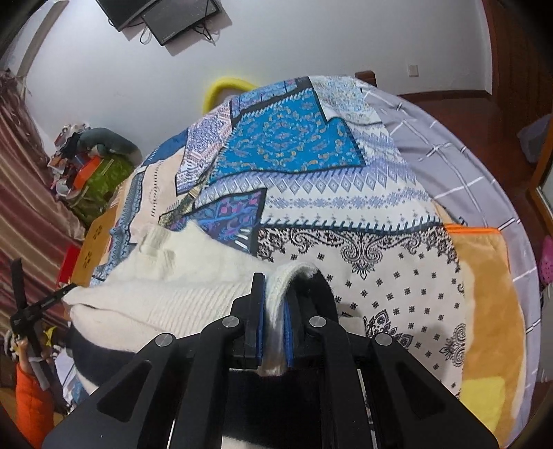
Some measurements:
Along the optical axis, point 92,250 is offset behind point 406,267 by 45.9 centimetres.
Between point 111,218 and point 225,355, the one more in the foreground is point 225,355.
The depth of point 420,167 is 26.7 centimetres.
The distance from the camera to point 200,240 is 21.9 centimetres.
